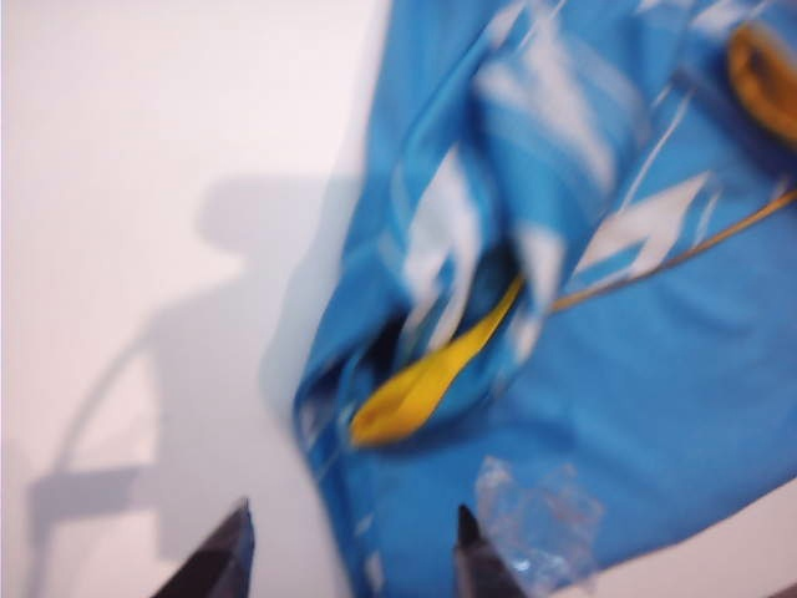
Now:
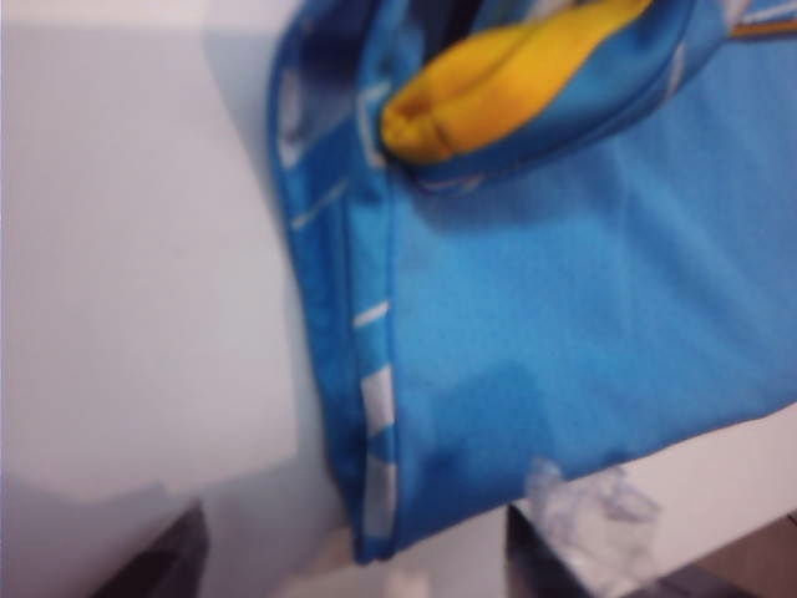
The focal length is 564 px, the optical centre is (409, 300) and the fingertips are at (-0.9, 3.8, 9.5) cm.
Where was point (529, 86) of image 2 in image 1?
[420, 404]
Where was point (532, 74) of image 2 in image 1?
[422, 398]
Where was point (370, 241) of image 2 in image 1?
[356, 486]
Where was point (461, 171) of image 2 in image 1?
[399, 441]
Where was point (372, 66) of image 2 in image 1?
[343, 397]
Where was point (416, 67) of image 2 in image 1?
[367, 395]
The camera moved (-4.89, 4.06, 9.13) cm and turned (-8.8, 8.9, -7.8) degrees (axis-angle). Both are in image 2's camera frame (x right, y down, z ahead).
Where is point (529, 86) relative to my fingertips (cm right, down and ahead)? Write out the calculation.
Match in image 1: (420, 404)
Lens distortion: small
With the camera's turn undone = (420, 404) rotated by (8.8, -8.9, 7.8) degrees = (324, 312)
Parallax in y = 312 - 86 = 226 px
Pixels from centre = 312 - 300 = 12 px
Depth = (focal length * move down - pixels from centre * move ahead) / parallax = (564 * 4.06 - 12 * 9.13) / 226 = (2289.84 - 109.56) / 226 = 2180.28 / 226 = 9.6 cm
Right of the camera = (x - centre x) * depth / focal length = (529 - 409) * 9.6 / 564 = 2.0 cm
Down from the camera = (y - centre y) * depth / focal length = (86 - 300) * 9.6 / 564 = -3.6 cm
Offset = (right, down, depth) - fingertips = (2.0, -3.6, 9.6) - (-0.9, 3.8, 9.5) = (2.9, -7.4, 0.1) cm
Would closing now pinch that exact spot? no
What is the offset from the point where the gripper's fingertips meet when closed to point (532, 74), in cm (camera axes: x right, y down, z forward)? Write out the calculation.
Match in image 1: (422, 398)
Lens distortion: small
With the camera's turn undone = (422, 398) rotated by (8.8, -8.9, 7.8) degrees = (327, 306)
Parallax in y = 306 - 74 = 232 px
Pixels from centre = 306 - 300 = 6 px
Depth = (focal length * move down - pixels from centre * move ahead) / parallax = (564 * 4.06 - 6 * 9.13) / 232 = (2289.84 - 54.78) / 232 = 2235.06 / 232 = 9.6 cm
Right of the camera = (x - centre x) * depth / focal length = (532 - 409) * 9.6 / 564 = 2.1 cm
Down from the camera = (y - centre y) * depth / focal length = (74 - 300) * 9.6 / 564 = -3.8 cm
Offset = (right, down, depth) - fingertips = (2.1, -3.8, 9.6) - (-0.9, 3.8, 9.5) = (3.0, -7.6, 0.1) cm
Would closing now pinch that exact spot? no
